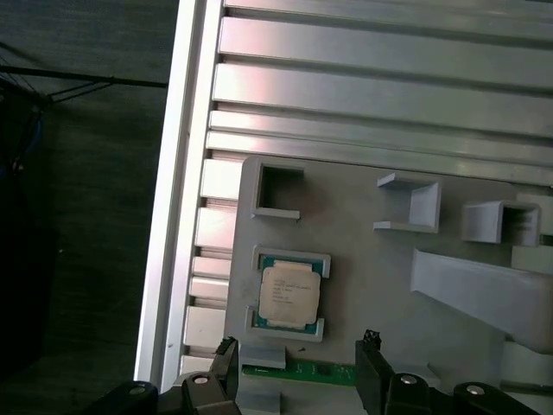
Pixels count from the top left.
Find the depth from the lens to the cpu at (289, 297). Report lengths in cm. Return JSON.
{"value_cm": 25.1}
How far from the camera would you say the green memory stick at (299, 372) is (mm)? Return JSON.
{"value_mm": 246}
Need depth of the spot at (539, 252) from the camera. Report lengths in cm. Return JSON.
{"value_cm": 27.1}
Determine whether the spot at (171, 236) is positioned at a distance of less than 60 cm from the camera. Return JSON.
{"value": true}
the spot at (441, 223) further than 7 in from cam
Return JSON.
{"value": true}
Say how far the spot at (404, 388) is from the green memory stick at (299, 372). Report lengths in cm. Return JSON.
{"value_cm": 15.7}
